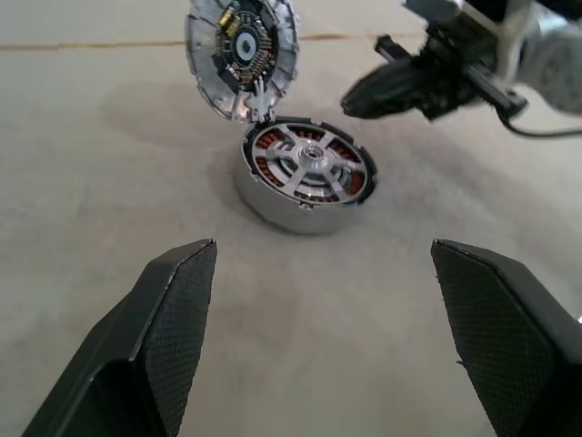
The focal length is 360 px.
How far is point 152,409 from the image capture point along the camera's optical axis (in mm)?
62

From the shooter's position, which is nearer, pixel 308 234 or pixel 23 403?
pixel 23 403

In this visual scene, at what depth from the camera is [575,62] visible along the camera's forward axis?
9.46 inches

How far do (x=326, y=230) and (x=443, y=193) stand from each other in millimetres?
133

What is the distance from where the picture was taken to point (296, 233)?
0.22 m

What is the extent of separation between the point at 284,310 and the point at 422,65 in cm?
17.6

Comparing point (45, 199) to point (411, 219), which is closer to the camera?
point (45, 199)

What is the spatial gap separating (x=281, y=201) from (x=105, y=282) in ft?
0.33

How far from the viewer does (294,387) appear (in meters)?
0.16

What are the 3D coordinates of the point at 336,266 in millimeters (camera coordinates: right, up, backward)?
(28, -28, -215)

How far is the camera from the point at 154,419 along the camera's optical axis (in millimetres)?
63

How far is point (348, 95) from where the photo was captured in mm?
218

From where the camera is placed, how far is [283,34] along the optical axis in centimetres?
23.7

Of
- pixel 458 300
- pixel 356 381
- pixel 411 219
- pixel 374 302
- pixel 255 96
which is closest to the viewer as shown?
pixel 458 300

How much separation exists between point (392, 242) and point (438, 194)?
84 millimetres

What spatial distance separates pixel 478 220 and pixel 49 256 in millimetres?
295

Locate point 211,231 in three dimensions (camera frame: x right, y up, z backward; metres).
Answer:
(-0.046, -0.006, -0.207)

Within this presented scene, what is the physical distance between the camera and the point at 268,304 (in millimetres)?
186

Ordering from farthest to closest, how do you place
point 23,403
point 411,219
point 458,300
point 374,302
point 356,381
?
1. point 411,219
2. point 374,302
3. point 356,381
4. point 23,403
5. point 458,300

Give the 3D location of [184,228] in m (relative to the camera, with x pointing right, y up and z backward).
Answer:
(-0.061, -0.005, -0.203)

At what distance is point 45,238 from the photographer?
0.18m

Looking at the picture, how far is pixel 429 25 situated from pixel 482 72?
1.81 inches
